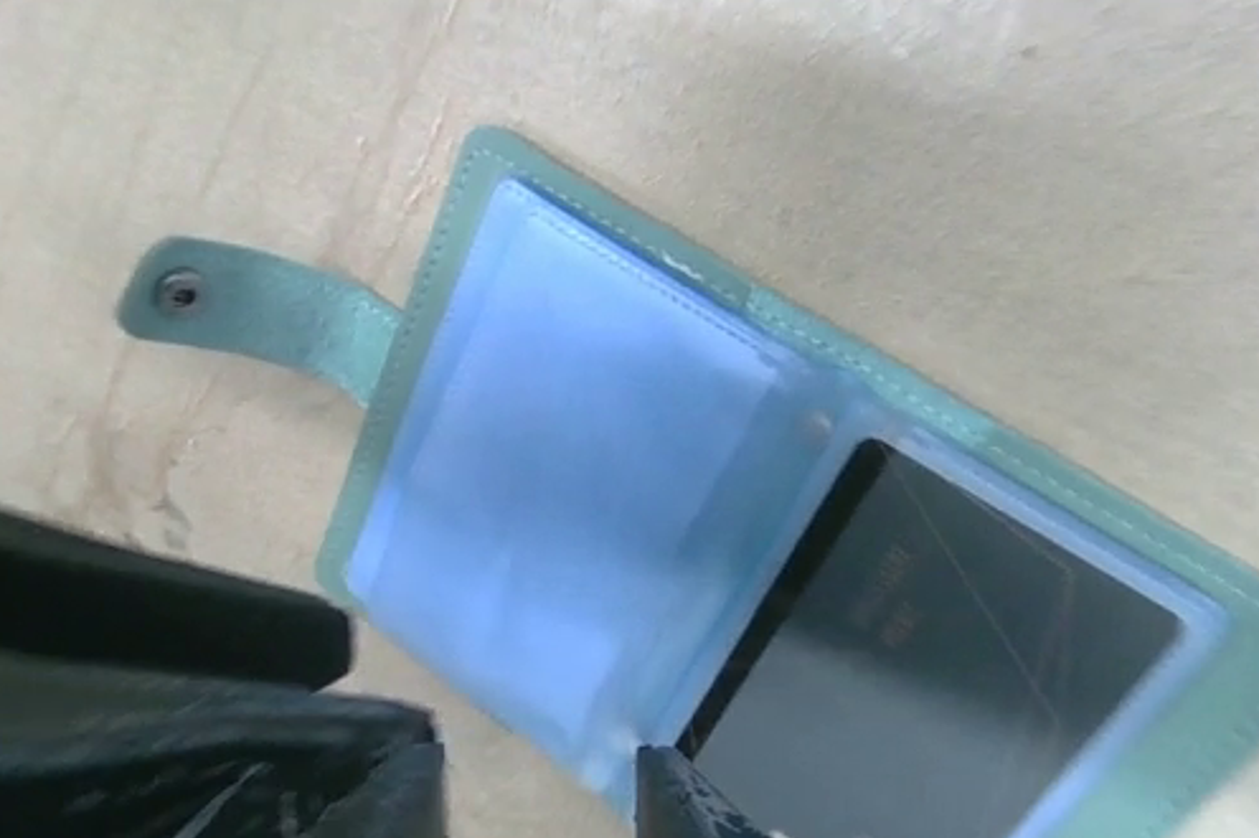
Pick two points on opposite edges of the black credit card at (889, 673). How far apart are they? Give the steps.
True size ≈ 5.5 cm
Edge pixels: (766, 597), (1058, 777)
Size in the image = sqrt((1058 - 766)^2 + (777 - 597)^2) = 343 px
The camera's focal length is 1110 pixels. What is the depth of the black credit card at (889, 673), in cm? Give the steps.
Distance from the camera = focal length * true size / size in the image = 1110 * 5.5 / 343 = 17.8 cm
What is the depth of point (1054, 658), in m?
0.173
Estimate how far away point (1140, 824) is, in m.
0.175
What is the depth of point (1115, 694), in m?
0.170
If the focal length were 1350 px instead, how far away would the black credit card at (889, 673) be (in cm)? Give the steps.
Distance from the camera = focal length * true size / size in the image = 1350 * 5.5 / 343 = 21.6 cm
